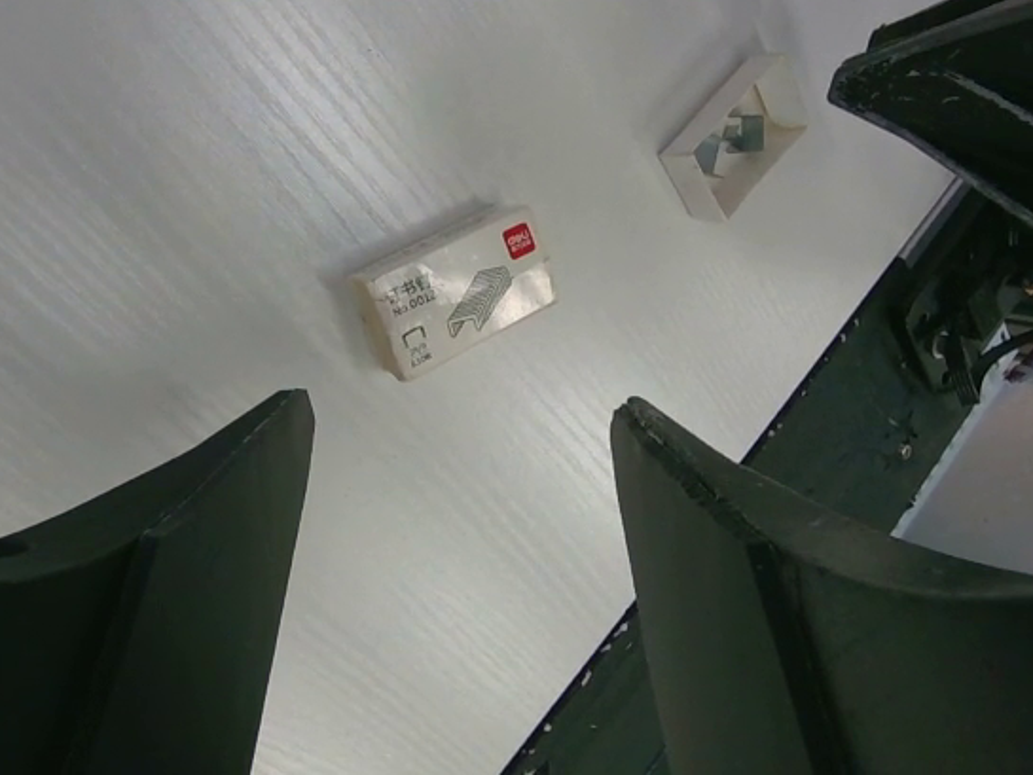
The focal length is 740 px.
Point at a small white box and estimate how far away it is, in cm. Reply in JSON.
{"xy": [457, 287], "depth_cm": 19.7}
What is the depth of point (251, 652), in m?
0.111
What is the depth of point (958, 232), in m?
0.333
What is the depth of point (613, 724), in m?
0.290
